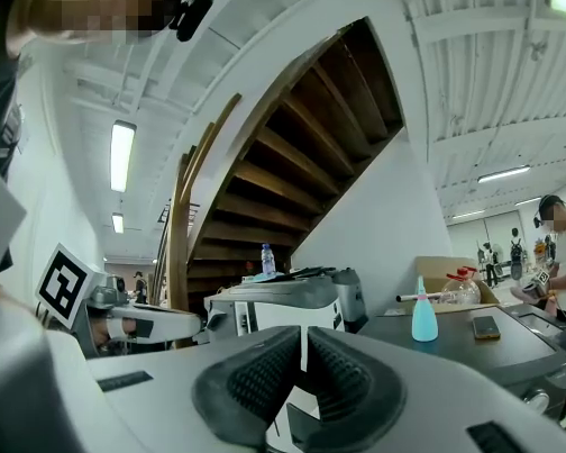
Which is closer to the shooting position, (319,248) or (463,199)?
(319,248)

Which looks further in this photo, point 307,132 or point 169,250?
point 169,250

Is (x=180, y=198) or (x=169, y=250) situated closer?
(x=169, y=250)

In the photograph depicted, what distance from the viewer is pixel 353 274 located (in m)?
1.345

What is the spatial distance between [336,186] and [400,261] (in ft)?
3.476

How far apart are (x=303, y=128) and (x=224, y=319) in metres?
1.299

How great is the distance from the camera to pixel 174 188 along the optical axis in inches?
60.34

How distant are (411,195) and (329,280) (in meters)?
1.386

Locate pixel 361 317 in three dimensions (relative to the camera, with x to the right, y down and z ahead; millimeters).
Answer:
(655, 783, 1226)

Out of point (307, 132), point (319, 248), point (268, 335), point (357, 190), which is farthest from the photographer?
point (319, 248)

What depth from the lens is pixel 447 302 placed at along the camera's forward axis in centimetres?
64.4

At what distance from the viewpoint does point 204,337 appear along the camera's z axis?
1.478 meters

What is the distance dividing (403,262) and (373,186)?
0.880 metres

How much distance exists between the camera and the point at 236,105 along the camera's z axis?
116.2 cm

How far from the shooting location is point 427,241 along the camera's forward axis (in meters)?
1.286

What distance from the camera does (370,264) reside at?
157.1 cm

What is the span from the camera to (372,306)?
146.8 centimetres

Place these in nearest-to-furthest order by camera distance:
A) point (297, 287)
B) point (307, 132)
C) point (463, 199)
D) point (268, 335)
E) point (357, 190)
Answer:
point (268, 335), point (297, 287), point (307, 132), point (357, 190), point (463, 199)

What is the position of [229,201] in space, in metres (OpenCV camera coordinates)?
(-0.421, -0.195, 1.328)

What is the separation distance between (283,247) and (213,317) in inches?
57.61

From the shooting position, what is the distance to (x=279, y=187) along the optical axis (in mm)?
1435

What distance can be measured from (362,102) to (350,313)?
1754 mm

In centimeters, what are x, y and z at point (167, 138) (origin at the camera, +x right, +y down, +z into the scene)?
(-130.4, -98.2, 165.7)
